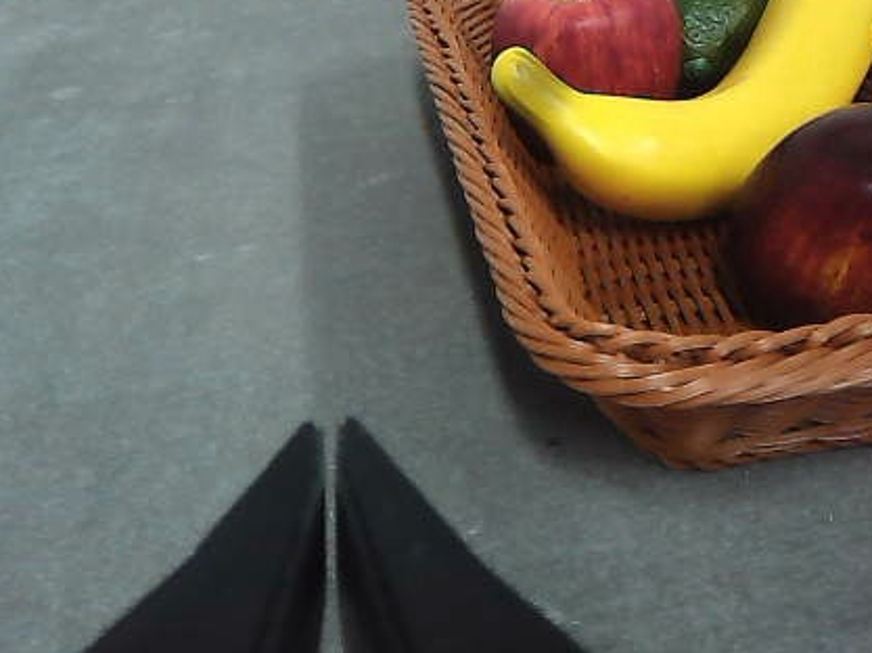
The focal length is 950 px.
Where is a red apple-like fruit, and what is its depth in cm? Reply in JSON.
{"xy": [597, 15], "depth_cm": 33.1}
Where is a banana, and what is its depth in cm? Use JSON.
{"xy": [647, 158], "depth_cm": 29.8}
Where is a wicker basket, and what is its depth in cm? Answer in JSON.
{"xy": [615, 302], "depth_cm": 30.0}
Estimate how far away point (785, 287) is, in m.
0.257
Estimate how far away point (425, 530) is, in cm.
9.2
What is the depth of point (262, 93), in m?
0.493
